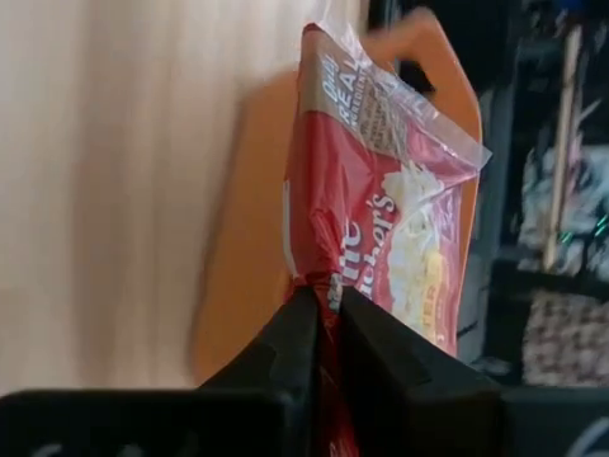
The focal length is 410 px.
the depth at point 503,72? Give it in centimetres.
206.6 cm

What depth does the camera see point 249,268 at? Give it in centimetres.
24.9 cm

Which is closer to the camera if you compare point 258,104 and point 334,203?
point 334,203

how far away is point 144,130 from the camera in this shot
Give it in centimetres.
23.2 cm

